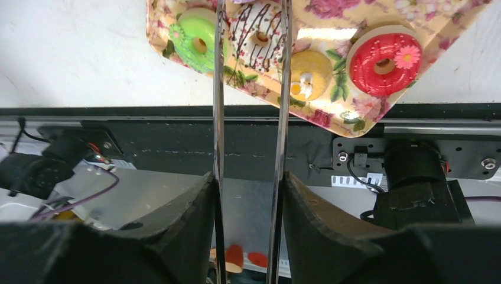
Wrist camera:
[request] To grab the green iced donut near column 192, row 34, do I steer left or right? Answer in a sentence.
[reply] To grasp the green iced donut near column 192, row 34, the jaws have to slide left.
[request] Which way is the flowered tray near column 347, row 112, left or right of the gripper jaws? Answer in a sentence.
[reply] To line up with the flowered tray near column 347, row 112, the gripper must shift right.
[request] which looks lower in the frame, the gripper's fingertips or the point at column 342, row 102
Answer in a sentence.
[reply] The gripper's fingertips are lower in the frame.
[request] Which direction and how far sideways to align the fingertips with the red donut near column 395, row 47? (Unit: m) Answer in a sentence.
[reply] Centering the tool tip on the red donut near column 395, row 47 calls for a sideways translation of 0.131 meters right.
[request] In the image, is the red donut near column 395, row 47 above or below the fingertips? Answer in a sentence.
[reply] The red donut near column 395, row 47 appears above the fingertips in the image.
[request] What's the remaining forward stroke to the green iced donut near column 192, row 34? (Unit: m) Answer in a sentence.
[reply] The along-axis distance from the fingertips to the green iced donut near column 192, row 34 works out to 0.182 meters.
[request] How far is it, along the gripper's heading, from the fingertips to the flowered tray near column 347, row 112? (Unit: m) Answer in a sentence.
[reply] Moving straight along its axis, the tool tip reaches the level of the flowered tray near column 347, row 112 after 0.155 meters.
